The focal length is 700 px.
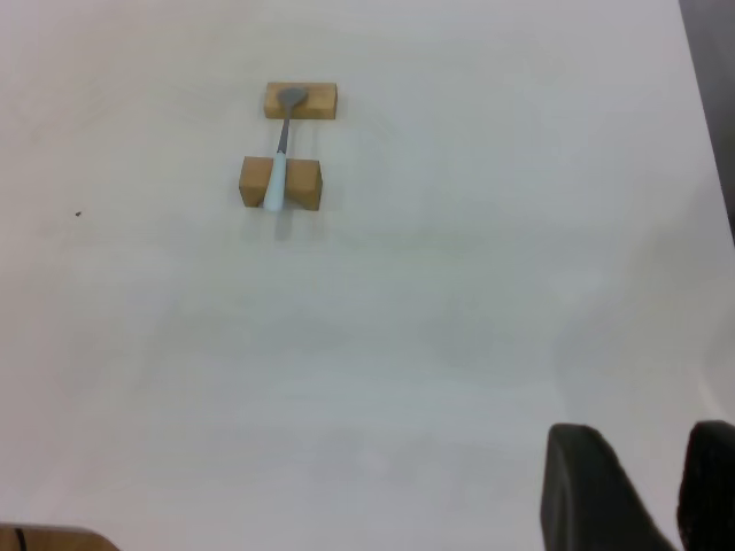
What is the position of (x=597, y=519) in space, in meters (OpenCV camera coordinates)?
(0.030, 0.030, 0.090)

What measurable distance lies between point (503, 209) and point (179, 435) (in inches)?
11.94

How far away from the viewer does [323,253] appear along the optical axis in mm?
552

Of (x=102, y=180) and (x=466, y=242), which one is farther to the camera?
(x=102, y=180)

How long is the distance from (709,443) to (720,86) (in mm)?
829

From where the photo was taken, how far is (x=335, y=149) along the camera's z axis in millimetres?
604

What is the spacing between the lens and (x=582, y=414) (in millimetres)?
482

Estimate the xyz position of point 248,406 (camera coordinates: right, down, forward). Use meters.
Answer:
(-0.079, 0.088, 0.492)

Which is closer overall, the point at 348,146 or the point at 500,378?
the point at 500,378

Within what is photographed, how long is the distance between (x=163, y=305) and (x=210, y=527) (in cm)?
17.0

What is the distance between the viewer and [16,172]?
601 millimetres

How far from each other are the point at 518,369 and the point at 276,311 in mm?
183

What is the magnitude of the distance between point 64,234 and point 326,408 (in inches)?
10.32

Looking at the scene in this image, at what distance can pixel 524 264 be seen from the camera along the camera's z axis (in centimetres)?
54.1

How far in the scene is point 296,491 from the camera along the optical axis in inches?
18.20

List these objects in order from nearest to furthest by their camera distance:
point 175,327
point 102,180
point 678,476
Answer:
point 678,476, point 175,327, point 102,180

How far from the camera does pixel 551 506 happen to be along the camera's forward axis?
0.314 feet

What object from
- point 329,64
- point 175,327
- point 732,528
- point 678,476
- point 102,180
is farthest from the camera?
point 329,64

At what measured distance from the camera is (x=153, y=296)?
53.8cm

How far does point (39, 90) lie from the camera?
0.648m

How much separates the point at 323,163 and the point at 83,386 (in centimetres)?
26.0

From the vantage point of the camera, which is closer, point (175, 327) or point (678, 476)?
point (678, 476)

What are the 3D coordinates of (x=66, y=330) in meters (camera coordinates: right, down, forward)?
(-0.221, 0.036, 0.527)
